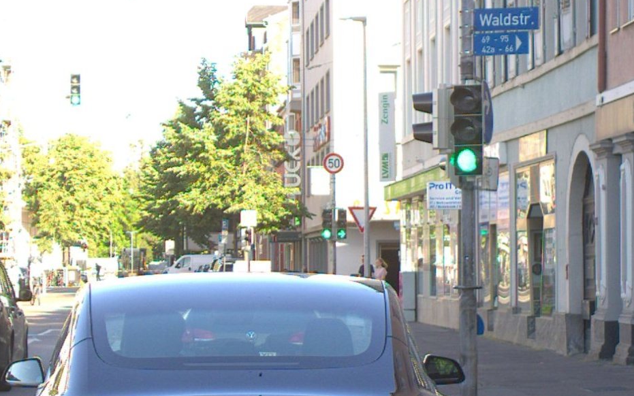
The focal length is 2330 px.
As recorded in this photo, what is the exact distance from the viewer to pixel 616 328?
34.9m

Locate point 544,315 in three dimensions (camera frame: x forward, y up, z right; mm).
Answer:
(43027, -2145, 4178)

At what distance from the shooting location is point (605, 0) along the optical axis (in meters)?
37.7

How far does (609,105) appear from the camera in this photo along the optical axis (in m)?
36.4

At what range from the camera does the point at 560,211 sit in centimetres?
4431

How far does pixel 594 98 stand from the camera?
3803 centimetres

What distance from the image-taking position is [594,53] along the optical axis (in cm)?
3780

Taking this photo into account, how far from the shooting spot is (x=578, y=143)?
3955 cm

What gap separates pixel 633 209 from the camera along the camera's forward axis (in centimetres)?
3465

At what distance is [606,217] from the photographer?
126 feet
